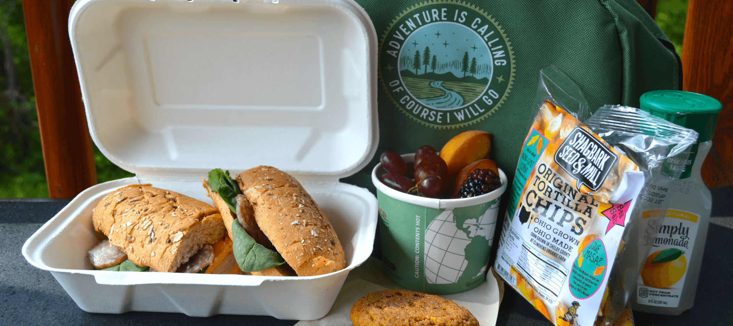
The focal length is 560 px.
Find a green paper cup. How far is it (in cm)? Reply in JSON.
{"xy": [436, 237], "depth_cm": 41.4}
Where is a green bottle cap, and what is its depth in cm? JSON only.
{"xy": [684, 110], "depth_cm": 34.1}
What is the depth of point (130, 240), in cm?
43.2
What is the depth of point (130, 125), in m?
0.537
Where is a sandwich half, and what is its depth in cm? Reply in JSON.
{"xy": [277, 220], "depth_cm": 41.3}
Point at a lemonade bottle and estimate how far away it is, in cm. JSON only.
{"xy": [681, 213], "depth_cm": 37.4}
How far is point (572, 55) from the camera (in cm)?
42.7
